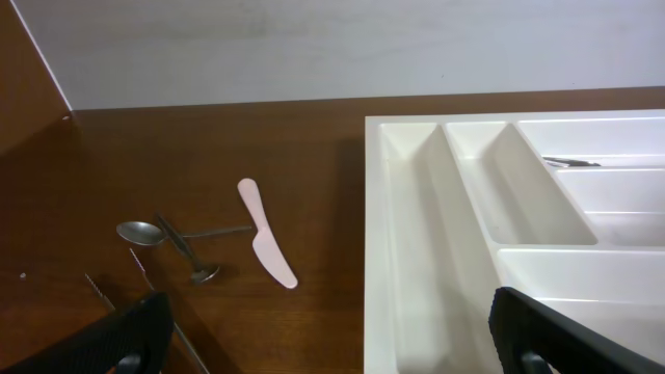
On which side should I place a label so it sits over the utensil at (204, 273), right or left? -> left
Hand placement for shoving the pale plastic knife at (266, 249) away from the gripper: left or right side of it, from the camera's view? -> right
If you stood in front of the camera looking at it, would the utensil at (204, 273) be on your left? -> no
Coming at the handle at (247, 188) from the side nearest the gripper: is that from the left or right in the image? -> right
